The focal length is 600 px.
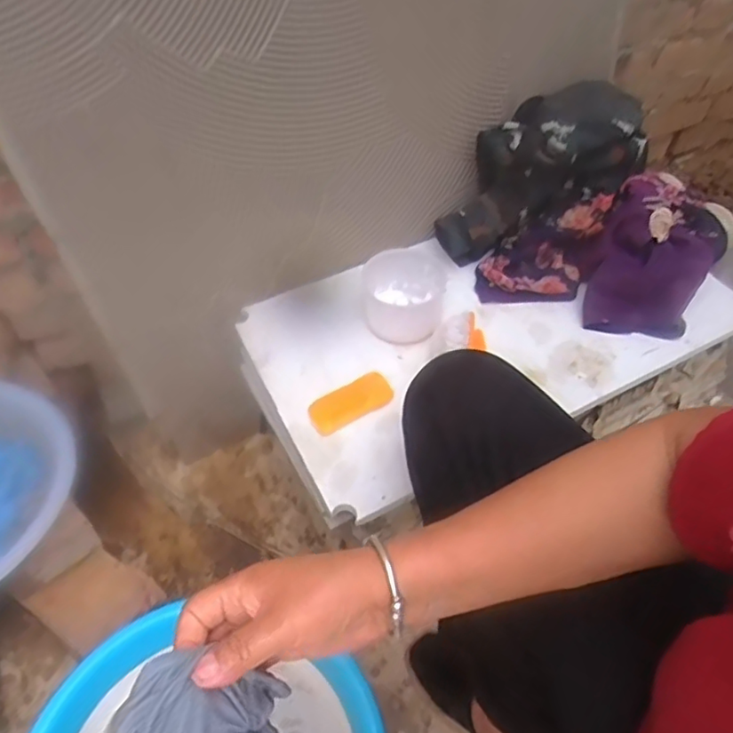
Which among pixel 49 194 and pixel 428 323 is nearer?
pixel 49 194

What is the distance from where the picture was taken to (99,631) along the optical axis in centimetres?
71.3

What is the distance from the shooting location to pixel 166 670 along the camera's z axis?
1.086 feet

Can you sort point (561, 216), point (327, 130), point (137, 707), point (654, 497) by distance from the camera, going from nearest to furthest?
point (137, 707) < point (654, 497) < point (327, 130) < point (561, 216)

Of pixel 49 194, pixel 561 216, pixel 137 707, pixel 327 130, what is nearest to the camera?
pixel 137 707

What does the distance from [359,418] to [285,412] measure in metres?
0.087

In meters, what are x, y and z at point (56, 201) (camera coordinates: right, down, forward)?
(-0.318, -0.170, 0.615)

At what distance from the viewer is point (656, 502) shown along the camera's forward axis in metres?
0.358

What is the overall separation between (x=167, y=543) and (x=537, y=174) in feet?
2.342

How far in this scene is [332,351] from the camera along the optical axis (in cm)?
73.9

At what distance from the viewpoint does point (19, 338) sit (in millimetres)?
833

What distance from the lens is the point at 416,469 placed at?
560mm

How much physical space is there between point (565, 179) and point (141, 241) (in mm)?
547

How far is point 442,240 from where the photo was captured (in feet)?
2.816

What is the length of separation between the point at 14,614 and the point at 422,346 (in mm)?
625

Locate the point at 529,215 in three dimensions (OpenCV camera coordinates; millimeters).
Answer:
(222, -207, 808)

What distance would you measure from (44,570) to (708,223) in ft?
3.247

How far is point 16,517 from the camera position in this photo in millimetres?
689

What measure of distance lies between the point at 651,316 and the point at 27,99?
2.425ft

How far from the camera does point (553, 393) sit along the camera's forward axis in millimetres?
718

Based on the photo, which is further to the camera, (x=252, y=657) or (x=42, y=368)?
(x=42, y=368)

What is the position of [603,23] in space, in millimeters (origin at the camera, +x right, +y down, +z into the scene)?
(331, -479, 818)

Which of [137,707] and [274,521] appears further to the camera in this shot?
[274,521]
